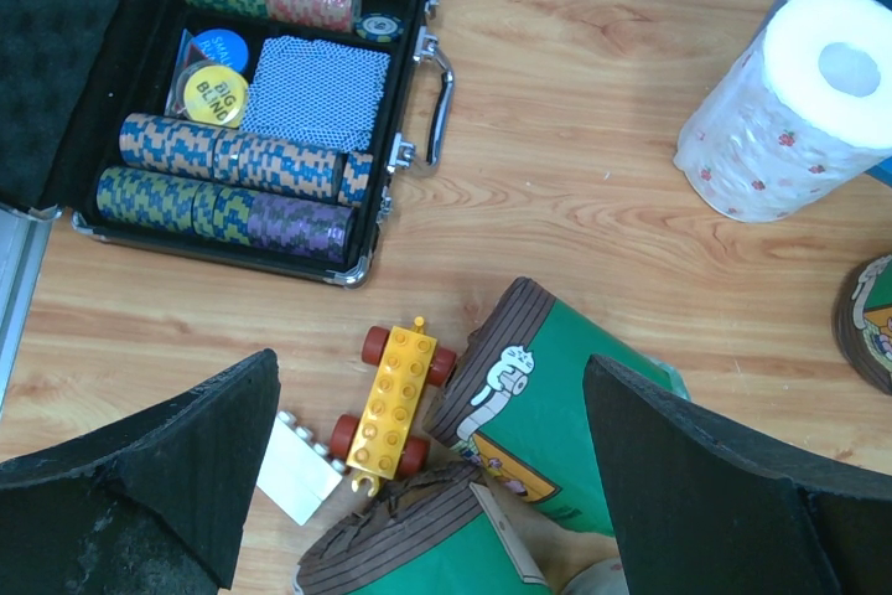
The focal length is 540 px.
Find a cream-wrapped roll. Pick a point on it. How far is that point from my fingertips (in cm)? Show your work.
Where the fingertips would meet: at (430, 365), depth ≈ 14.9 cm
Cream-wrapped roll: at (822, 104), depth ≈ 31.6 cm
Forward = object depth − fingertip depth = 31.6 − 14.9 = 16.7 cm
Right of the fingertips ≈ 23.2 cm
Down from the fingertips ≈ -13.5 cm
Distance = √(forward² + right² + down²) = √(16.7² + 23.2² + (-13.5)²) = 31.6 cm
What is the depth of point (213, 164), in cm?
37.1
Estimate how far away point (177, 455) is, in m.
0.087
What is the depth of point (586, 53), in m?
0.455
